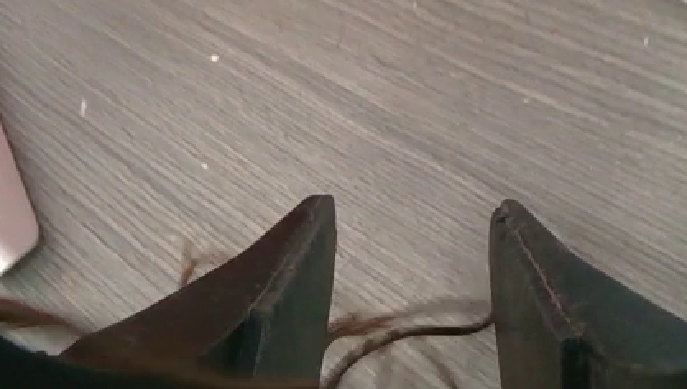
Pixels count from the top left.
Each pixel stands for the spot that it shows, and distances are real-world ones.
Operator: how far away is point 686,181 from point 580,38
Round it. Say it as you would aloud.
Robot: Six centimetres
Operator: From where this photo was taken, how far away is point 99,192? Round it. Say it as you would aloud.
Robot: Thirty-one centimetres
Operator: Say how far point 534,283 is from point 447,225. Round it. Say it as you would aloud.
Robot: Fourteen centimetres
